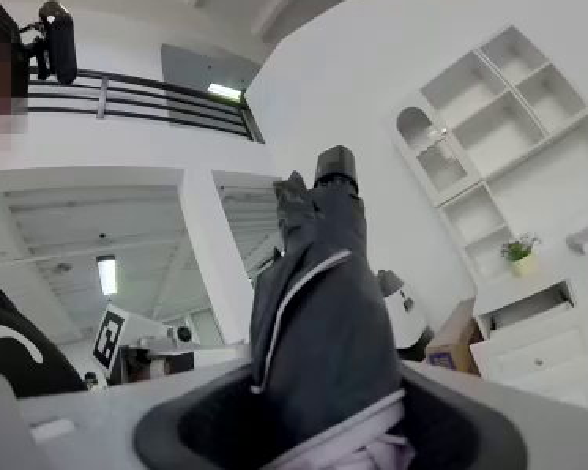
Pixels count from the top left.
Any umbrella in view? Write 1 for yes and 0 for no. 1
Determine whether the point at (174, 272) or the point at (511, 52) is closer to the camera. the point at (511, 52)
What depth does the camera see the point at (443, 207) at in m? 1.17 m
